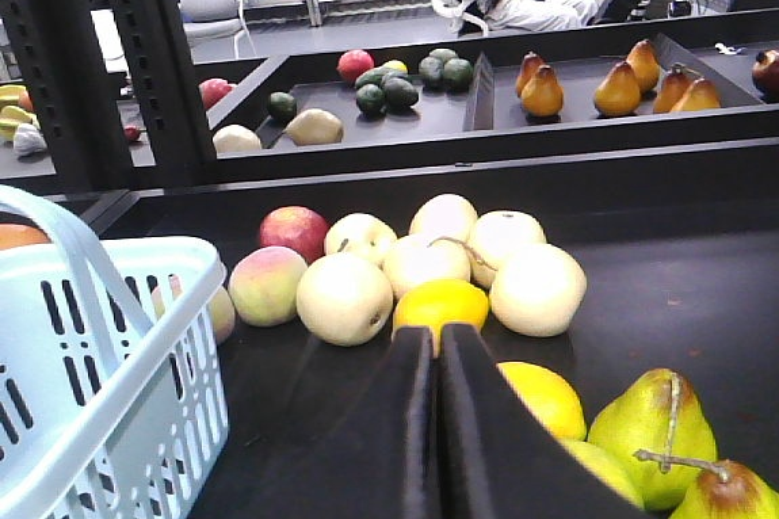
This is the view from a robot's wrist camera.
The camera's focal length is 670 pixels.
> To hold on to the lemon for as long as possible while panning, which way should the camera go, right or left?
right
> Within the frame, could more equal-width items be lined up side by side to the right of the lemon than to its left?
no
